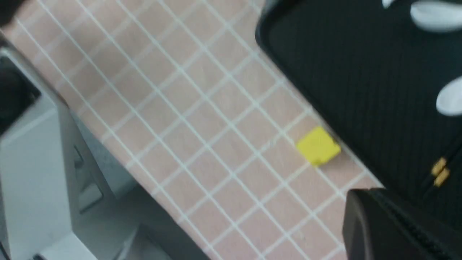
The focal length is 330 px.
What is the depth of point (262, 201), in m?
0.398
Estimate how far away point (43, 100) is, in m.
0.432
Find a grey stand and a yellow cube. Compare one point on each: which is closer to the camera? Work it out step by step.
Grey stand: at (32, 151), depth: about 45.4 cm
Yellow cube: at (317, 146), depth: about 35.1 cm
Depths: 35.1 < 45.4
Closer: yellow cube
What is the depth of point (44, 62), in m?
0.455
